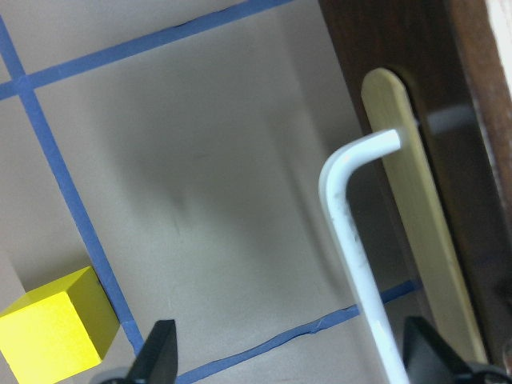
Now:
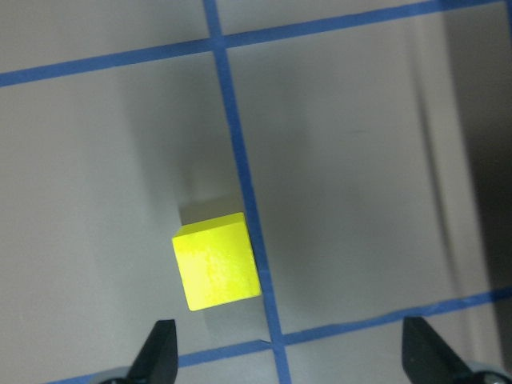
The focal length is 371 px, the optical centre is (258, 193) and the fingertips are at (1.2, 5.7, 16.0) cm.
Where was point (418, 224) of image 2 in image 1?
[287, 240]
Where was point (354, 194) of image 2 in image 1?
[212, 223]
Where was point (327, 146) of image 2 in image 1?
[171, 177]
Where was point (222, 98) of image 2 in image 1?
[40, 145]
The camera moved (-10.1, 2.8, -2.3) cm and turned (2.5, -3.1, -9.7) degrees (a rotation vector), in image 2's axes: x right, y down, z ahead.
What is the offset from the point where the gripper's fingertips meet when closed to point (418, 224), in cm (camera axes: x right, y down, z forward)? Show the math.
In image 1: (287, 240)
Lens distortion: small
Without the rotation = (287, 240) rotated by (-2.5, 3.1, 9.7) degrees = (298, 263)
Parallax in x = 298 − 418 = -120 px
Pixels from centre = 298 − 258 = 40 px
Depth = (focal length × move right − pixels from centre × move ahead) / parallax = (371 × (-10.1) − 40 × (-2.3)) / (-120) = (-3747.1 − (-92)) / (-120) = -3655.1 / (-120) = 30.5 cm
Right of the camera = (x − centre x) × depth / focal length = (418 − 258) × 30.5 / 371 = 13.2 cm
Down from the camera = (y − centre y) × depth / focal length = (224 − 193) × 30.5 / 371 = 2.5 cm
From the fingertips = (right, down, depth) − fingertips = (13.2, 2.5, 30.5) − (1.2, 5.7, 16.0) = (12.0, -3.2, 14.5) cm
Would closing now pinch that exact spot? no
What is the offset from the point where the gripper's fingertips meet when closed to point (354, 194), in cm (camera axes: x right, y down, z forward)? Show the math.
In image 1: (212, 223)
Lens distortion: small
Without the rotation = (212, 223) rotated by (-2.5, 3.1, 9.7) degrees = (226, 233)
Parallax in x = 226 − 354 = -128 px
Pixels from centre = 226 − 258 = -32 px
Depth = (focal length × move right − pixels from centre × move ahead) / parallax = (371 × (-10.1) − (-32) × (-2.3)) / (-128) = (-3747.1 − 73.6) / (-128) = -3820.7 / (-128) = 29.8 cm
Right of the camera = (x − centre x) × depth / focal length = (354 − 258) × 29.8 / 371 = 7.7 cm
Down from the camera = (y − centre y) × depth / focal length = (194 − 193) × 29.8 / 371 = 0.1 cm
From the fingertips = (right, down, depth) − fingertips = (7.7, 0.1, 29.8) − (1.2, 5.7, 16.0) = (6.5, -5.6, 13.8) cm
Would closing now pinch that exact spot? no
